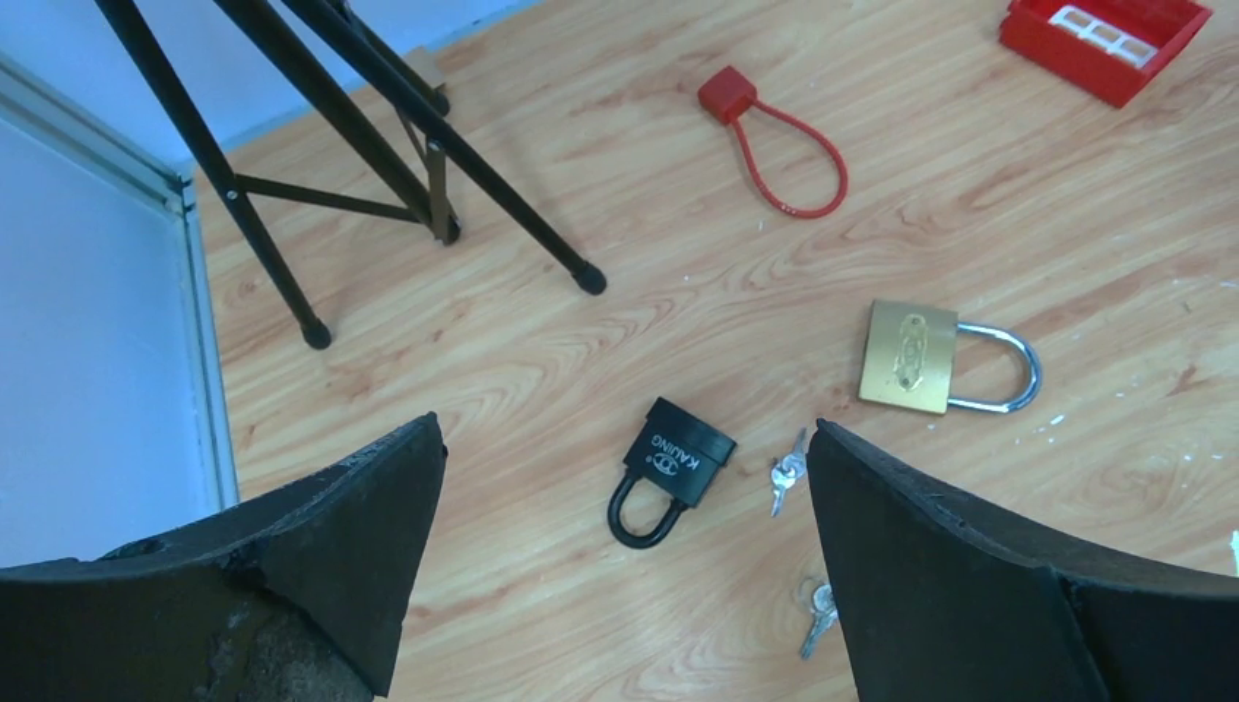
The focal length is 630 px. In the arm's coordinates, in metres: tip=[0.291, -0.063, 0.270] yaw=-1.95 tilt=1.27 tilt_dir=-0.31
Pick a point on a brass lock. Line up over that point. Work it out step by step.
Brass lock: at (913, 356)
Spot straight below the gripper: (719, 536)
Error right in the picture ≈ 0.124 m
Error up in the picture ≈ 0.102 m
Picture right, in the arm's axes = (cos(yaw), sin(yaw)) = (cos(-1.95), sin(-1.95)) = (-0.370, -0.929)
Picture up, in the arm's axes = (-sin(yaw), cos(yaw)) = (0.929, -0.370)
Move = error right × picture right + error up × picture up = 0.124 × (-0.370, -0.929) + 0.102 × (0.929, -0.370) = (0.049, -0.153) m
New position = tip + move = (0.291, -0.063) + (0.049, -0.153) = (0.340, -0.216) m
Length of the move = √(0.049² + (-0.153)²) = 0.161 m
Lined up to begin with (within 0.02 m)? 0.161 ≥ 0.02, so no
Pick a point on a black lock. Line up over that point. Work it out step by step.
Black lock: at (672, 468)
Spot straight below the gripper: (719, 536)
Error right in the picture ≈ -0.023 m
Error up in the picture ≈ 0.037 m
Picture right, in the arm's axes = (cos(yaw), sin(yaw)) = (cos(-1.95), sin(-1.95)) = (-0.370, -0.929)
Picture up, in the arm's axes = (-sin(yaw), cos(yaw)) = (0.929, -0.370)
Move = error right × picture right + error up × picture up = -0.023 × (-0.370, -0.929) + 0.037 × (0.929, -0.370) = (0.043, 0.008) m
New position = tip + move = (0.291, -0.063) + (0.043, 0.008) = (0.334, -0.055) m
Length of the move = √(0.043² + 0.008²) = 0.044 m
Lined up to begin with (within 0.02 m)? 0.044 ≥ 0.02, so no
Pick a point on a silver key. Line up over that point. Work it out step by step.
Silver key: at (788, 471)
Spot straight below the gripper: (719, 536)
Error right in the picture ≈ 0.044 m
Error up in the picture ≈ 0.038 m
Picture right, in the arm's axes = (cos(yaw), sin(yaw)) = (cos(-1.95), sin(-1.95)) = (-0.370, -0.929)
Picture up, in the arm's axes = (-sin(yaw), cos(yaw)) = (0.929, -0.370)
Move = error right × picture right + error up × picture up = 0.044 × (-0.370, -0.929) + 0.038 × (0.929, -0.370) = (0.019, -0.055) m
New position = tip + move = (0.291, -0.063) + (0.019, -0.055) = (0.310, -0.118) m
Length of the move = √(0.019² + (-0.055)²) = 0.058 m
Lined up to begin with (within 0.02 m)? 0.058 ≥ 0.02, so no
